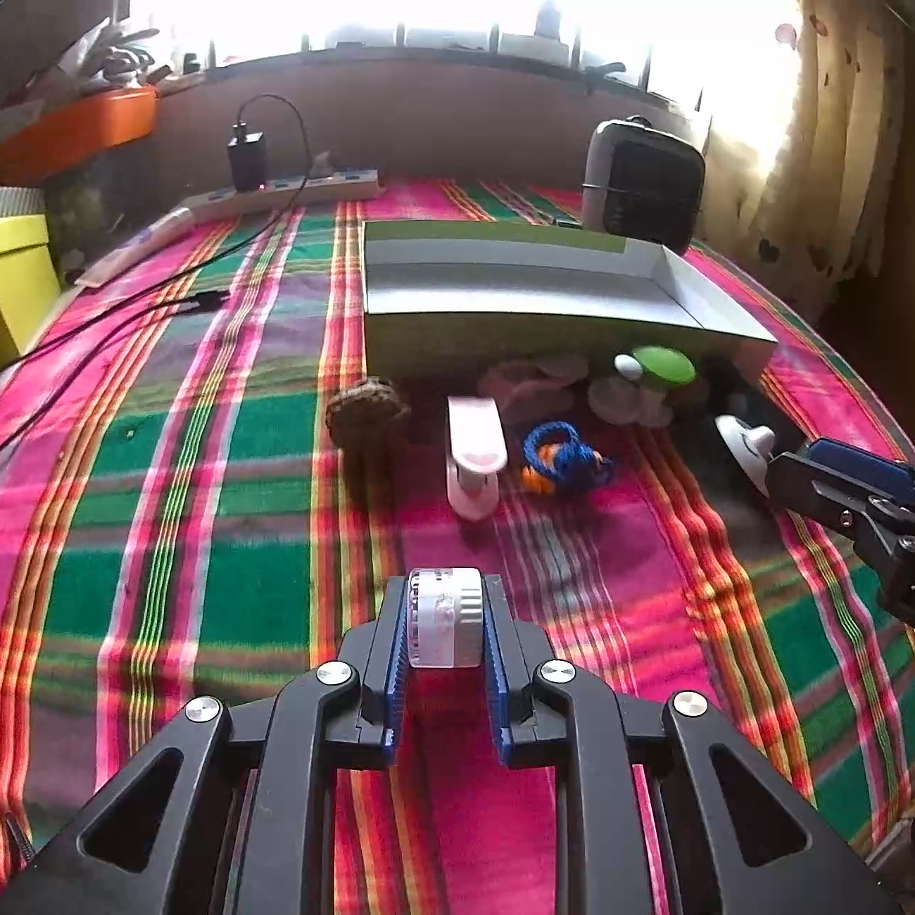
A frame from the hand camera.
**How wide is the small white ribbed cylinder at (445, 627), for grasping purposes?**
~0.7 in

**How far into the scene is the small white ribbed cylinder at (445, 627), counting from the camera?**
~4.0 in

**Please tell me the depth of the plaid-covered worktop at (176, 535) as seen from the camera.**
~5.4 in

